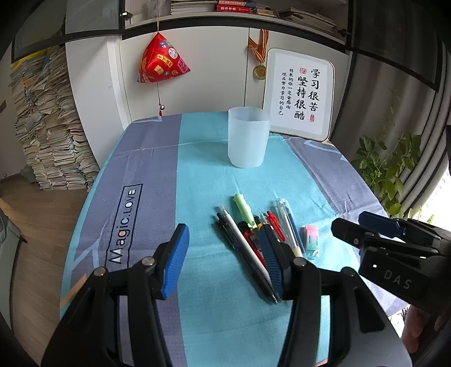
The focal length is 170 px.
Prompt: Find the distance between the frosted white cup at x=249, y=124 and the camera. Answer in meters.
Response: around 0.250 meters

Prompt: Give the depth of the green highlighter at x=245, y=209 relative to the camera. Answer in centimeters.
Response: around 23.2 centimeters

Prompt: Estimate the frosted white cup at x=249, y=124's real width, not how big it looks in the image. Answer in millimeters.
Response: around 67 millimeters

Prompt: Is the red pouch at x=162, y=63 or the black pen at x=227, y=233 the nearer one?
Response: the black pen

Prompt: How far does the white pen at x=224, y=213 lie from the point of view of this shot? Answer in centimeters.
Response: around 23.5 centimeters

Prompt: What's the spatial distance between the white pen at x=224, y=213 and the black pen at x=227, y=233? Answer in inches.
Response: around 1.2 inches

